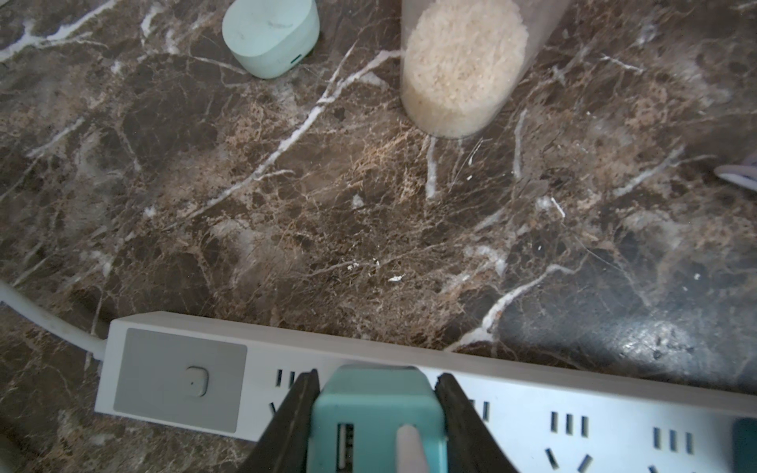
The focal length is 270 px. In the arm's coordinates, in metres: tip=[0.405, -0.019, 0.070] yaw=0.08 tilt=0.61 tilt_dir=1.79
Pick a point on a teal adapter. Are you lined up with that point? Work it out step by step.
Teal adapter: pixel (375, 408)
Where the gripper would land if lowered straight down: (375, 385)
Gap right in the image ~ 0.002 m
Gap up in the image ~ 0.002 m
Image right, in the arm's axes = (cos(yaw), sin(yaw)) = (cos(0.08), sin(0.08)) = (0.997, 0.080)
Image up, in the arm's axes = (-sin(yaw), cos(yaw)) = (-0.080, 0.997)
Move = gap right * image right + gap up * image up = 0.002 * (0.997, 0.080) + 0.002 * (-0.080, 0.997) = (0.002, 0.002) m
Goal = tip + move = (0.405, -0.019) + (0.002, 0.002) = (0.407, -0.017) m
Distance to move = sqrt(0.002**2 + 0.002**2) = 0.003 m
Lined up (within 0.02 m)? 0.003 < 0.02, so yes
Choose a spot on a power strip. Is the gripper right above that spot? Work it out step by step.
Power strip: pixel (574, 397)
Where the gripper would land if lowered straight down: (375, 385)
Gap right in the image ~ 0.086 m
Gap up in the image ~ -0.014 m
Image right, in the arm's axes = (cos(yaw), sin(yaw)) = (cos(0.08), sin(0.08)) = (0.997, 0.080)
Image up, in the arm's axes = (-sin(yaw), cos(yaw)) = (-0.080, 0.997)
Move = gap right * image right + gap up * image up = 0.086 * (0.997, 0.080) + (-0.014) * (-0.080, 0.997) = (0.087, -0.007) m
Goal = tip + move = (0.405, -0.019) + (0.087, -0.007) = (0.492, -0.026) m
Distance to move = sqrt(0.087**2 + (-0.007)**2) = 0.087 m
Lined up (within 0.02 m)? 0.087 >= 0.02, so no
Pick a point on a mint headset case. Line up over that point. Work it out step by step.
Mint headset case: pixel (271, 36)
Where the gripper would land if lowered straight down: (375, 385)
Gap right in the image ~ -0.063 m
Gap up in the image ~ 0.167 m
Image right, in the arm's axes = (cos(yaw), sin(yaw)) = (cos(0.08), sin(0.08)) = (0.997, 0.080)
Image up, in the arm's axes = (-sin(yaw), cos(yaw)) = (-0.080, 0.997)
Move = gap right * image right + gap up * image up = -0.063 * (0.997, 0.080) + 0.167 * (-0.080, 0.997) = (-0.076, 0.161) m
Goal = tip + move = (0.405, -0.019) + (-0.076, 0.161) = (0.329, 0.142) m
Distance to move = sqrt((-0.076)**2 + 0.161**2) = 0.178 m
Already lined up (within 0.02 m)? 0.178 >= 0.02, so no
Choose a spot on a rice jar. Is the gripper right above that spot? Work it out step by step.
Rice jar: pixel (462, 69)
Where the gripper would land if lowered straight down: (375, 385)
Gap right in the image ~ 0.039 m
Gap up in the image ~ 0.122 m
Image right, in the arm's axes = (cos(yaw), sin(yaw)) = (cos(0.08), sin(0.08)) = (0.997, 0.080)
Image up, in the arm's axes = (-sin(yaw), cos(yaw)) = (-0.080, 0.997)
Move = gap right * image right + gap up * image up = 0.039 * (0.997, 0.080) + 0.122 * (-0.080, 0.997) = (0.029, 0.125) m
Goal = tip + move = (0.405, -0.019) + (0.029, 0.125) = (0.434, 0.106) m
Distance to move = sqrt(0.029**2 + 0.125**2) = 0.128 m
Lined up (within 0.02 m)? 0.128 >= 0.02, so no
